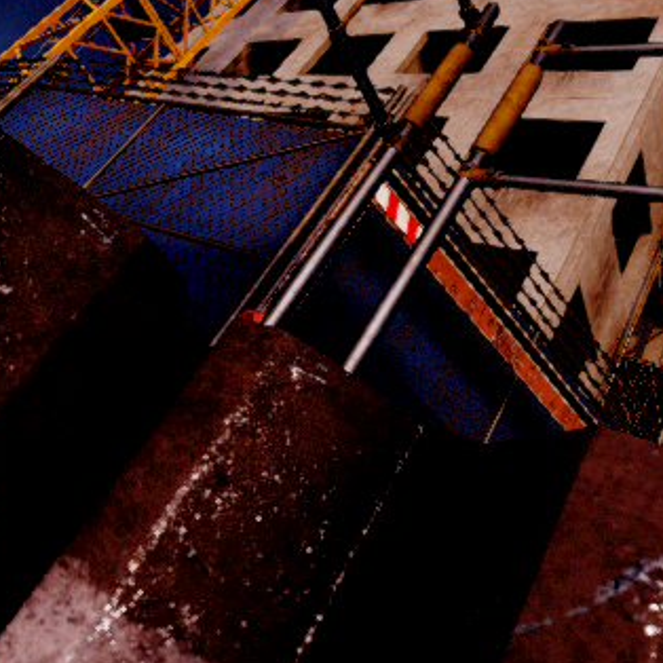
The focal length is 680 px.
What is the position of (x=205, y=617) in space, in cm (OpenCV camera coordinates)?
(-14, 31, 77)

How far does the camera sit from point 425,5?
21220mm

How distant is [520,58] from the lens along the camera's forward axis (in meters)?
17.3

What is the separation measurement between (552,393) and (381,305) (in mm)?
3575

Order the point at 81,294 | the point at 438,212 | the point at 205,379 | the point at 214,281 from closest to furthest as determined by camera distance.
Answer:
the point at 81,294, the point at 205,379, the point at 438,212, the point at 214,281

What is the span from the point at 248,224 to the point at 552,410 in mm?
2435

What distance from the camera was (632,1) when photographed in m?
16.8

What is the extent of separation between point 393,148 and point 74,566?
1255 mm

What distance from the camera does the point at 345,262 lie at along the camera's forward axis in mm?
4070

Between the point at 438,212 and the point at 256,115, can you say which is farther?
the point at 256,115

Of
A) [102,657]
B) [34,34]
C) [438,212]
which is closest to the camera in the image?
[102,657]

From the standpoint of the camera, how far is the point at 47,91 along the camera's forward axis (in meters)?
6.16

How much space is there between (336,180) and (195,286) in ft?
3.42

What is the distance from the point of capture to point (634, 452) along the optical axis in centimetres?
61

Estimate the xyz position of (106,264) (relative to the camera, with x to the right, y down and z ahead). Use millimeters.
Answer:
(-280, -87, 842)

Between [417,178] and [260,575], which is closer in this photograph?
[260,575]

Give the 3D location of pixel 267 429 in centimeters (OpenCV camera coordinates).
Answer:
(-8, 12, 84)

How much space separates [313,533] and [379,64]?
21140mm

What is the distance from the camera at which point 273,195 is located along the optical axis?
13.7 feet

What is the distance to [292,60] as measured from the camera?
22652 millimetres

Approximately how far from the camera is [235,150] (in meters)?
4.60

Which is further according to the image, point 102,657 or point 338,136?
point 338,136

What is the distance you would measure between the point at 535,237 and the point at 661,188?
1271 centimetres
